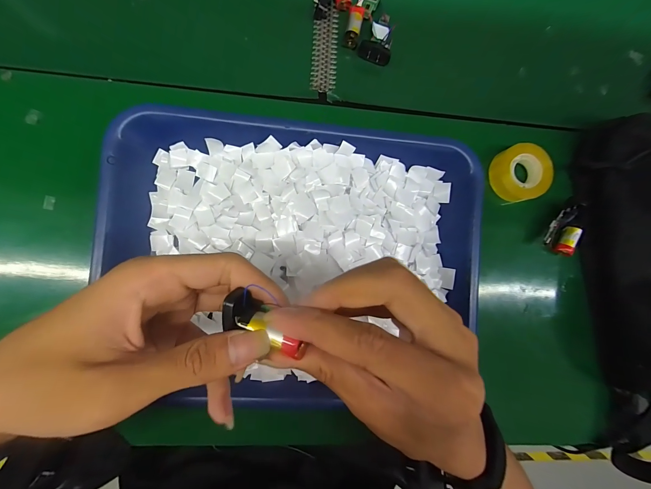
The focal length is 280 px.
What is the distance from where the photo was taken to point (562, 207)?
0.288 metres

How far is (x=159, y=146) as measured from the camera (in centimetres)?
25.7

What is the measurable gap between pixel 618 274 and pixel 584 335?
0.257 ft

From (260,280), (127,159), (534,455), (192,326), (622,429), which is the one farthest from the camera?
(534,455)

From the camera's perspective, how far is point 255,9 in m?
0.283

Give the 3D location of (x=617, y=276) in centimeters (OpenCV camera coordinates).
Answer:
(29.7, 3.2, 28.0)

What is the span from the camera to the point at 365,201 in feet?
0.861

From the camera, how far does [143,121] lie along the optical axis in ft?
0.764

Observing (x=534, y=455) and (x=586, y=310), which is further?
(x=534, y=455)

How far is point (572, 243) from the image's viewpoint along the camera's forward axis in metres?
0.288

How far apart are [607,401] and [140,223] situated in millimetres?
514

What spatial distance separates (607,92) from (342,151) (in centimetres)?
31.9

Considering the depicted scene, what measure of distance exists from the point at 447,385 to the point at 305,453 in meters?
0.282

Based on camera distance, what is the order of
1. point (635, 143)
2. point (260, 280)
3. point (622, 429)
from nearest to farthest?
1. point (260, 280)
2. point (635, 143)
3. point (622, 429)

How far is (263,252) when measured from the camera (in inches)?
9.94

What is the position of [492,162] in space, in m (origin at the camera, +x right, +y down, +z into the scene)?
(0.179, -0.088, 0.296)

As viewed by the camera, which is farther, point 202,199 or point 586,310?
point 586,310

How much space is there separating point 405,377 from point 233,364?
0.247 feet

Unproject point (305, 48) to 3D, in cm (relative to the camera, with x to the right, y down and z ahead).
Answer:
(-2.0, -20.1, 28.4)

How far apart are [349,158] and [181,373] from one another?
218 mm

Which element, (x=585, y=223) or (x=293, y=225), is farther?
(x=585, y=223)

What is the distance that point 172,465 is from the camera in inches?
11.24

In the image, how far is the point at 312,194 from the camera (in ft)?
0.821
